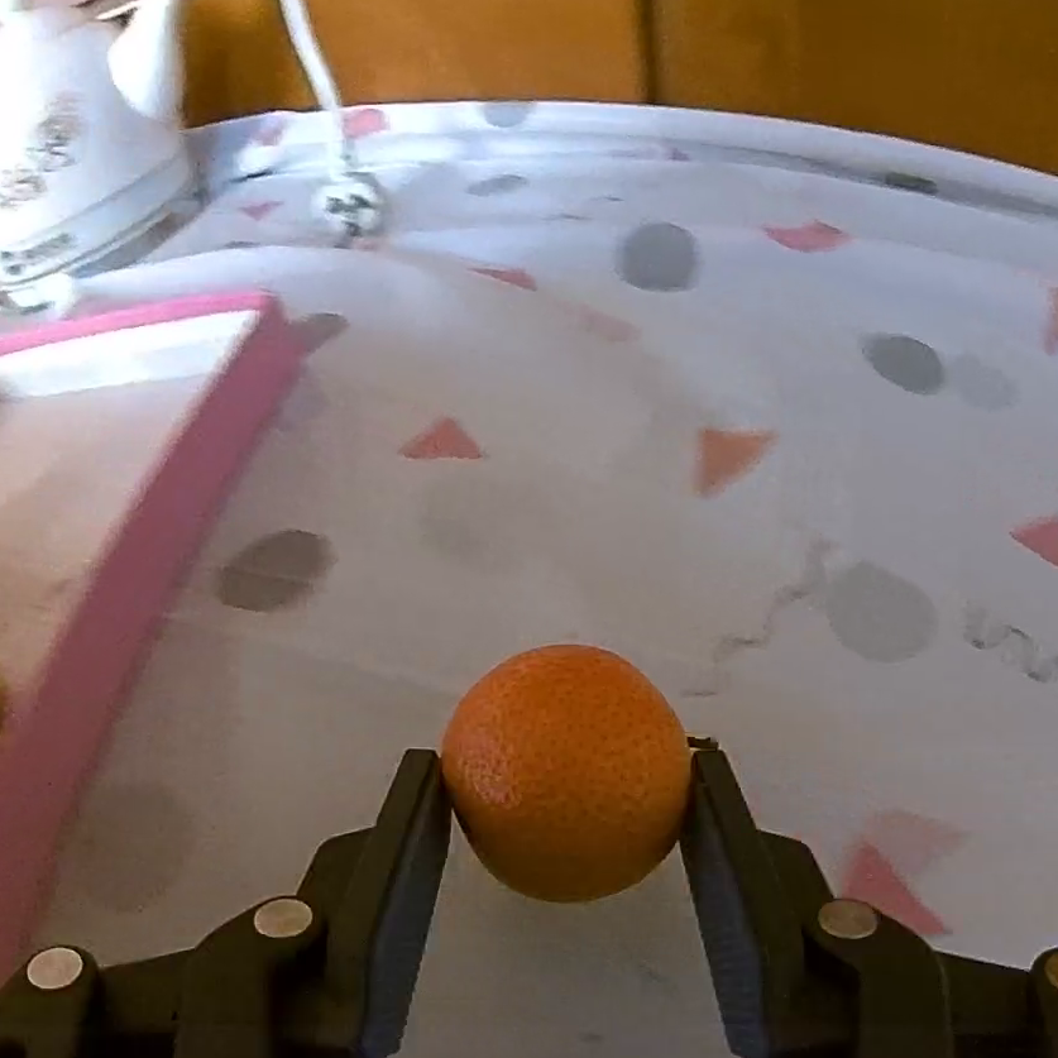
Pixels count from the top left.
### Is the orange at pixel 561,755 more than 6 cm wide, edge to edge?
No.

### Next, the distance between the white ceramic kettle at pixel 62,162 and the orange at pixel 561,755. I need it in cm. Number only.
42.1

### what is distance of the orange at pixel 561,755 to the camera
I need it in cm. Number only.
10.2

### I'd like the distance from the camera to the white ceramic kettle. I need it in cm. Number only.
31.6

